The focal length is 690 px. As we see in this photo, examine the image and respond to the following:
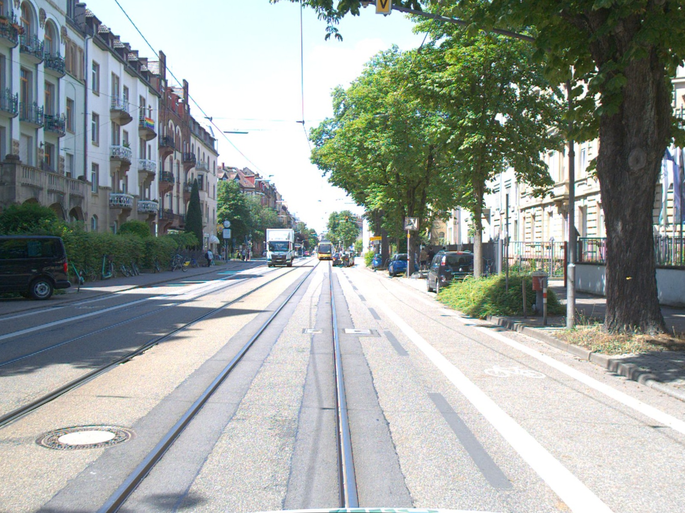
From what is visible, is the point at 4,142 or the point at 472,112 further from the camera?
the point at 4,142

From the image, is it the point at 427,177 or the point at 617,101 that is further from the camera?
the point at 427,177

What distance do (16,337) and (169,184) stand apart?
2322 inches

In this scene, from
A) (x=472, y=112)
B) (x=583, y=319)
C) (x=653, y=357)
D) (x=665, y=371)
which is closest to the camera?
(x=665, y=371)

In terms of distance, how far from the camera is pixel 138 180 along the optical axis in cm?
6042

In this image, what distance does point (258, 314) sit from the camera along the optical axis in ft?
55.2

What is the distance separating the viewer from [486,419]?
6.50 m

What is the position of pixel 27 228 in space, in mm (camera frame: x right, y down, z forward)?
(-13353, -1119, 29386)

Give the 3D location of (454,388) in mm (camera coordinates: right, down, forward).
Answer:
(1289, 1461, 7989)

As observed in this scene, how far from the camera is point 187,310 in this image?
18.1 meters

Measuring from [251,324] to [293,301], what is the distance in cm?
687

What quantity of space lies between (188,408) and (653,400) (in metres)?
5.10

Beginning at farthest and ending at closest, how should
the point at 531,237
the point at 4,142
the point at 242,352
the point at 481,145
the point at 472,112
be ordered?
the point at 531,237
the point at 4,142
the point at 481,145
the point at 472,112
the point at 242,352

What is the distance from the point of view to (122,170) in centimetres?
5511

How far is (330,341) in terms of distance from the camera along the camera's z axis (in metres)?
12.0

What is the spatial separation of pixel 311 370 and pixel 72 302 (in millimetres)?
15667

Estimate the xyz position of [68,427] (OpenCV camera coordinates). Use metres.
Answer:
(-2.39, 1.43, 6.06)

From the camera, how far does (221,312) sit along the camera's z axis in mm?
17523

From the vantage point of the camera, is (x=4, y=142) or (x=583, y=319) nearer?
(x=583, y=319)

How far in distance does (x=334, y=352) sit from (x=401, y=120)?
94.4 ft

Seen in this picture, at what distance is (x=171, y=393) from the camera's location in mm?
7605

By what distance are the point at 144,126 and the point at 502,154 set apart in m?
44.9

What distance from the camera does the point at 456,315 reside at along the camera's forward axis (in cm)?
1845
